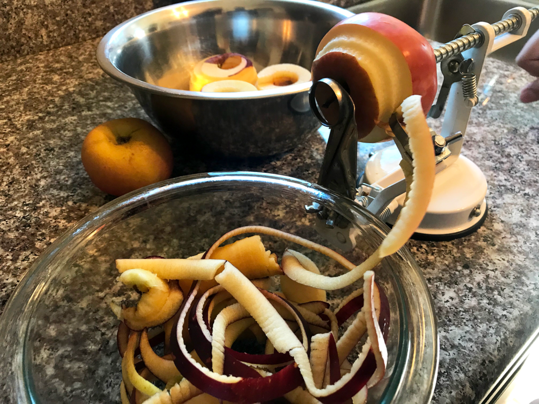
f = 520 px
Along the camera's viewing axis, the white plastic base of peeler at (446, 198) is 386 millimetres out.
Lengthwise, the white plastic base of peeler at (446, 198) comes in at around 98 millimetres.
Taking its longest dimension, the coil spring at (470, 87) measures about 23 millimetres.
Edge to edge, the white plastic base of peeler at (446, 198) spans 70 millimetres.
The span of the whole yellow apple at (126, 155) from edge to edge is 69 millimetres.
